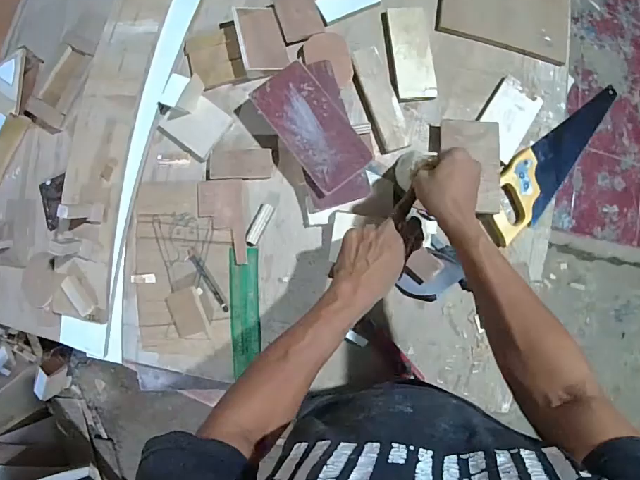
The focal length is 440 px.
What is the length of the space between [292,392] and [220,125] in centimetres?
43.5

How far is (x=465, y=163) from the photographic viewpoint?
1.603ft

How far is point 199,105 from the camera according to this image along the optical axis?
2.182ft

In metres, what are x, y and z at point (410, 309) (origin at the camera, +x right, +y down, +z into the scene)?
(0.146, 0.113, 0.690)

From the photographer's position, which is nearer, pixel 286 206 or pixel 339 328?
pixel 339 328

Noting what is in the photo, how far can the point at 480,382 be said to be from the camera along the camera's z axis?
0.685 metres

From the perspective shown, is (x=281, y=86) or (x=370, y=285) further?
(x=281, y=86)

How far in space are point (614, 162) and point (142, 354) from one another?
59.88 inches

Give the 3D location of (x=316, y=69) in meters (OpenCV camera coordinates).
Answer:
(-0.010, -0.262, 0.634)

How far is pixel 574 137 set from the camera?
0.671m

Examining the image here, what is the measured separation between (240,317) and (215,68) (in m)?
0.407

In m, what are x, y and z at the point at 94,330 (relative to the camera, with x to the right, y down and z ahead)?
(-0.384, 0.145, 0.651)

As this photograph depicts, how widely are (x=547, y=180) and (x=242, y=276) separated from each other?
0.531m

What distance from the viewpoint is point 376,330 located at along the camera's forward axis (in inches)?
27.07

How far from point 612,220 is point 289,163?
1209 millimetres

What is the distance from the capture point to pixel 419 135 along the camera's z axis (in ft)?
2.205

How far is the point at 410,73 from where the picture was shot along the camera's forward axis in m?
0.654

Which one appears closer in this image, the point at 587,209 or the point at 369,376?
the point at 369,376

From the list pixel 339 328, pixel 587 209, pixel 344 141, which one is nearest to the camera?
pixel 339 328

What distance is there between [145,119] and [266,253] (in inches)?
11.87

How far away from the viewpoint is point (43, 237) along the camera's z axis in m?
0.676

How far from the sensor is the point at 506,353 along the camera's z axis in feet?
1.297

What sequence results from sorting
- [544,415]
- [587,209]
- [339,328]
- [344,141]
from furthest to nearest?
1. [587,209]
2. [344,141]
3. [339,328]
4. [544,415]
